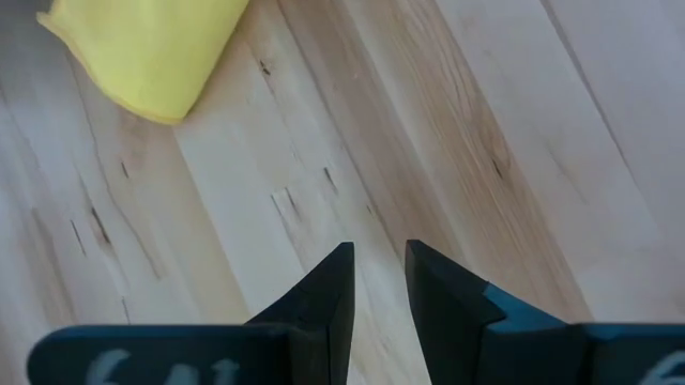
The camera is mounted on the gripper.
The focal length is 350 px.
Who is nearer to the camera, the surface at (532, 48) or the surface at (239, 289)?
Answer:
surface at (532, 48)
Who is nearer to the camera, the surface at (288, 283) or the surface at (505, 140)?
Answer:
surface at (505, 140)
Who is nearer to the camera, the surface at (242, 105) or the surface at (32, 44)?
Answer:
surface at (242, 105)
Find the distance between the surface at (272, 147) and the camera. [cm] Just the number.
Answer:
20.6
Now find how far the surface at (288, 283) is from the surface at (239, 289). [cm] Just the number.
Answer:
3.3
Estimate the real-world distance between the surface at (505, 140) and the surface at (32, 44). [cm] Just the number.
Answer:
32.2
